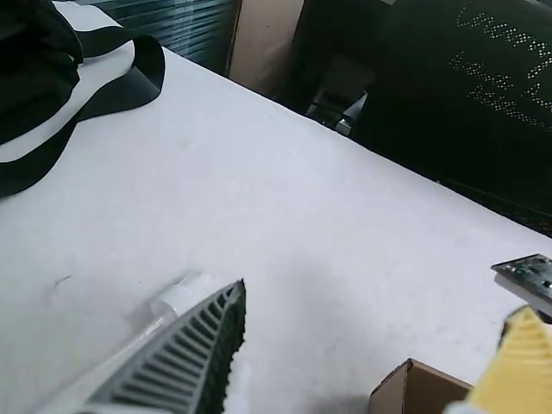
Question: Give me the range from the camera to the surface at [472, 379]. Reply in plain English.
Answer: That's 28.5 centimetres.

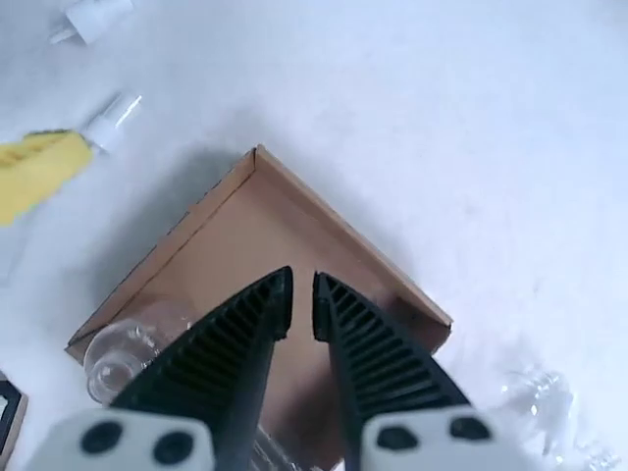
Question: Give me the range from the camera to the surface at [287, 389]. Reply in plain English.
Answer: That's 29.2 centimetres.

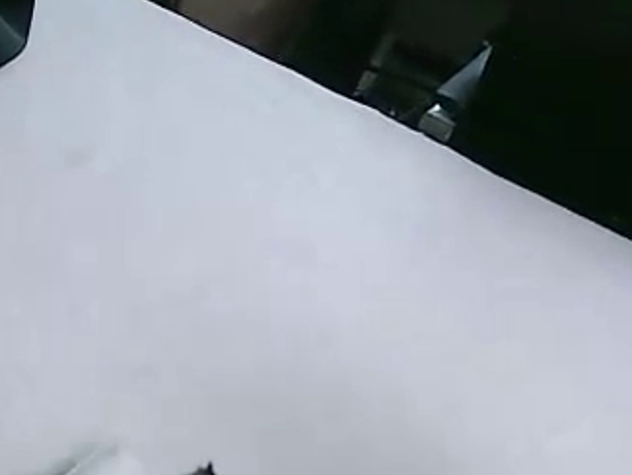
Question: Give me the range from the camera to the surface at [469, 366]. Reply in plain English.
Answer: That's 35.7 centimetres.

